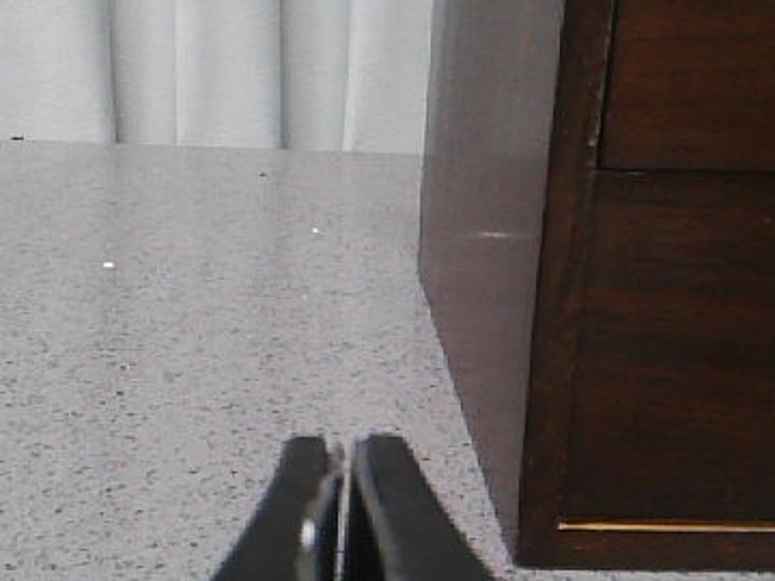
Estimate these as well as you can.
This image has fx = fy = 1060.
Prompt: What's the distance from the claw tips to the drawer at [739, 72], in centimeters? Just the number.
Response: 19.3

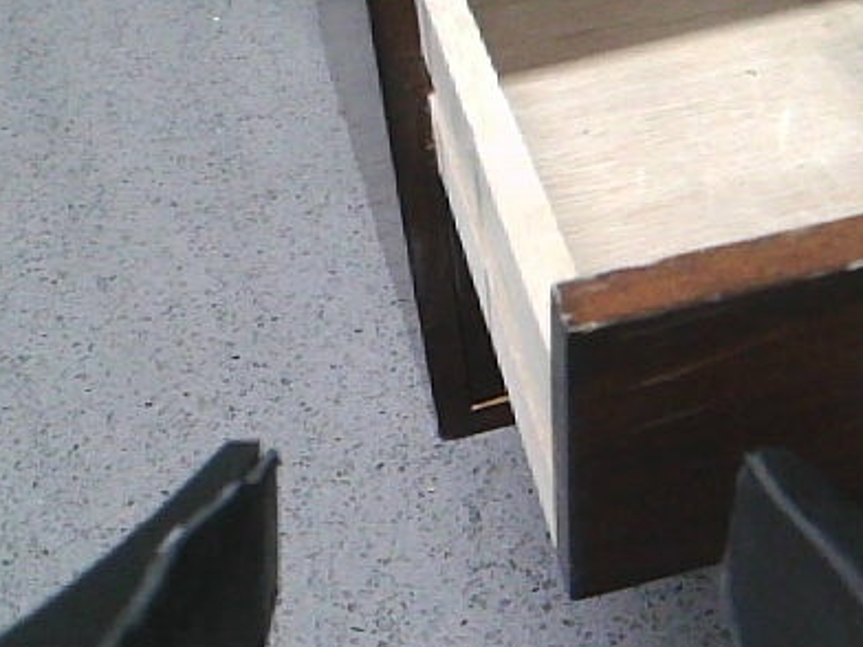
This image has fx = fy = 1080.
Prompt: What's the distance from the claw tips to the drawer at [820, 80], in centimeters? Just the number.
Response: 21.7

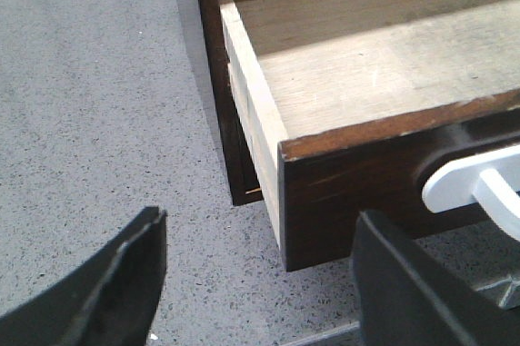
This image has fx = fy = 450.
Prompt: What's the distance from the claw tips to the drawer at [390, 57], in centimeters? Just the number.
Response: 21.8

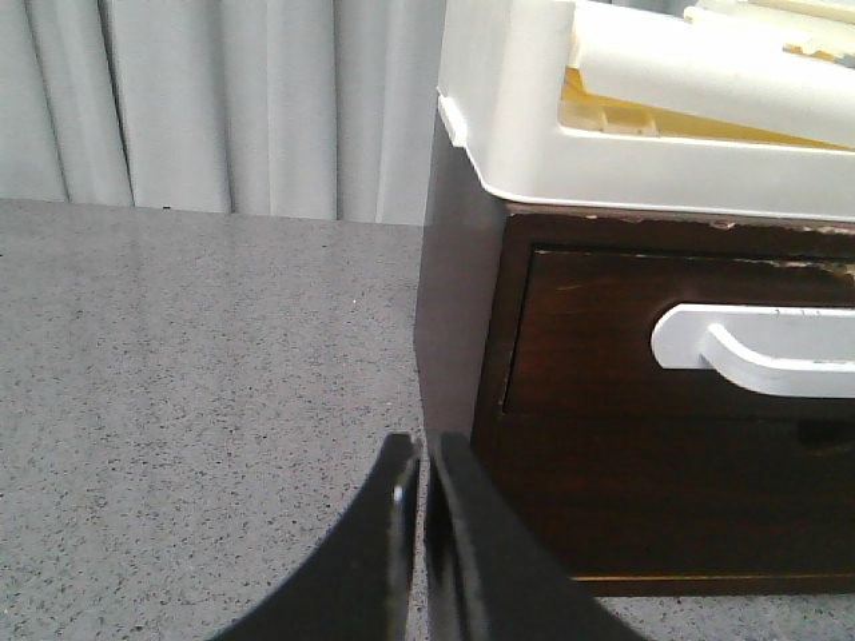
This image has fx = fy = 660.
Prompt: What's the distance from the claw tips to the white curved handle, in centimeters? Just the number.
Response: 21.6

